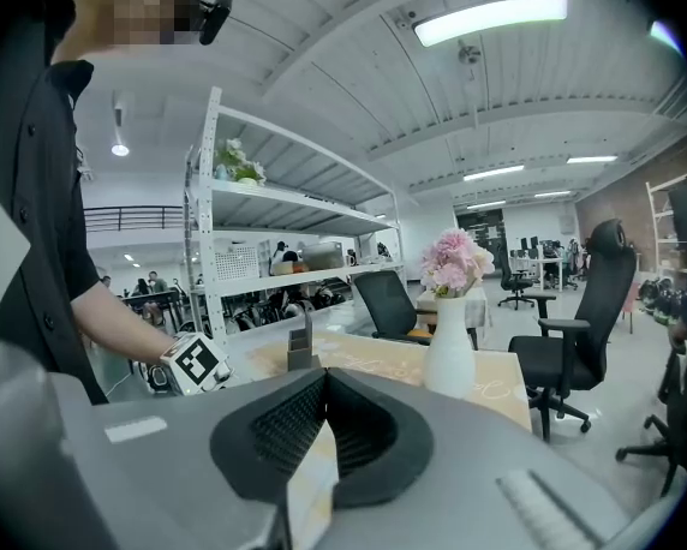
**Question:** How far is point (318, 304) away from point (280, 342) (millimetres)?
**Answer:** 1649 mm

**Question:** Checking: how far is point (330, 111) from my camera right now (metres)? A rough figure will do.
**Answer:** 1.74 m

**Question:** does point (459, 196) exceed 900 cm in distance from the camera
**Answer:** no

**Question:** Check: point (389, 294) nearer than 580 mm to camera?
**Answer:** no

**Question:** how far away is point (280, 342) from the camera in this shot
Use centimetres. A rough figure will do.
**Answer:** 68 cm

